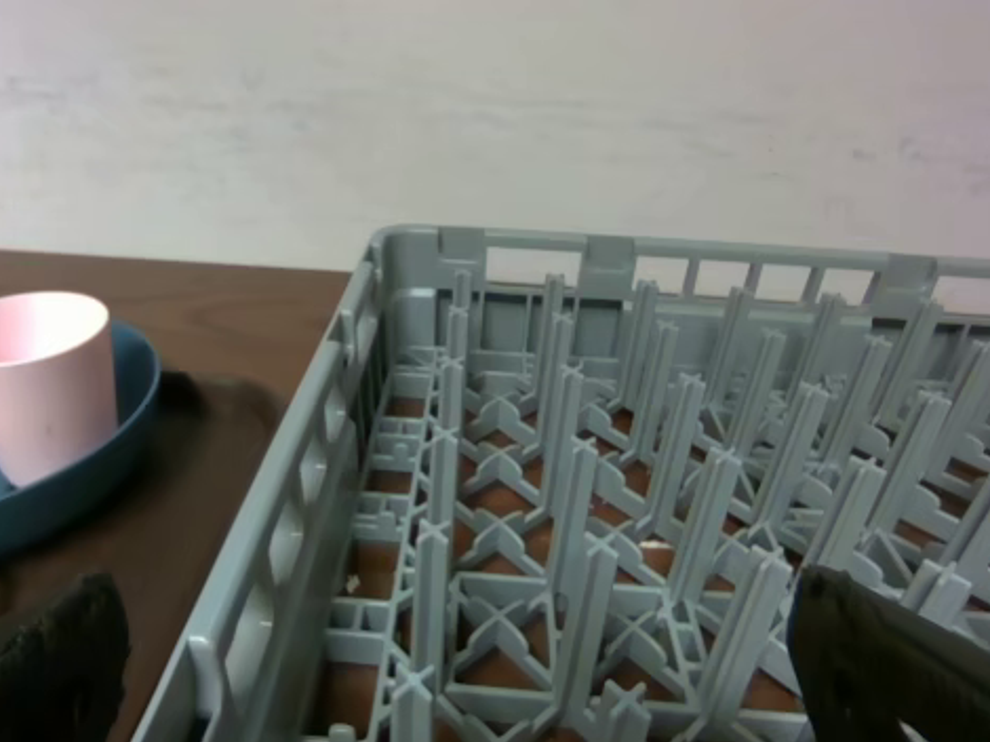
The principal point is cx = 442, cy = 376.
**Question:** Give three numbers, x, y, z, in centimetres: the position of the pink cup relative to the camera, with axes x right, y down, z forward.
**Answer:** (-17.3, 0.9, 30.5)

